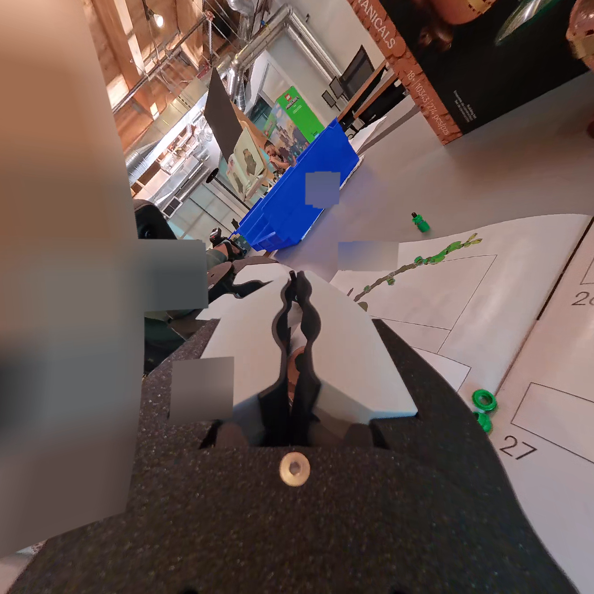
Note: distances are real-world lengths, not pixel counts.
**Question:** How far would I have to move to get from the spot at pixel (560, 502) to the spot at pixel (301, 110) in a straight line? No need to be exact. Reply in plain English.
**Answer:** Estimated: 42 in.

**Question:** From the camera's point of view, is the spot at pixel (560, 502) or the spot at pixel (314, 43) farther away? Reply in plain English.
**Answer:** I think the spot at pixel (314, 43).

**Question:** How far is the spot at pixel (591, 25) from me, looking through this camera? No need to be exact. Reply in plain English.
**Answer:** The depth is 4 in.

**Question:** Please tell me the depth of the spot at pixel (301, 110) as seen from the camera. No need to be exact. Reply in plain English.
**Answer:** Its depth is about 34 in.

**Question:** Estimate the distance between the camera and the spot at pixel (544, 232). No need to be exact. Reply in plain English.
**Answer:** I'd say 5 in.

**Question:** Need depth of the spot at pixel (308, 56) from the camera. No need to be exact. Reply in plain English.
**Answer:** Depth: 182 in.

